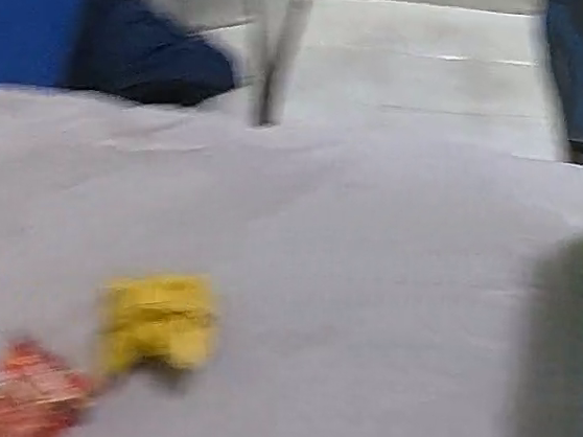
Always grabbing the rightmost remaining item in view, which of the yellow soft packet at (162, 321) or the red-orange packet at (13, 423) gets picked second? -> the red-orange packet
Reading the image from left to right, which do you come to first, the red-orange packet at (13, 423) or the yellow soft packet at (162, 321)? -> the red-orange packet
